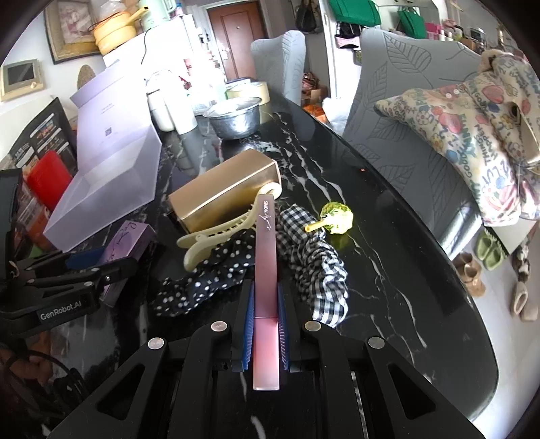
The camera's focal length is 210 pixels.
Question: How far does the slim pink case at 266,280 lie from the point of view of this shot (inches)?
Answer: 4.7 in

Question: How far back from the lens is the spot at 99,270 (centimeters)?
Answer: 12.3 cm

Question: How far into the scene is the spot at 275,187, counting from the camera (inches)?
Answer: 7.7 in

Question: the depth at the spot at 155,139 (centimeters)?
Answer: 35.0 cm

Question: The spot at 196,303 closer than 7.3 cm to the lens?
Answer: no

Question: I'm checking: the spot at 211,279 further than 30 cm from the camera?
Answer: no

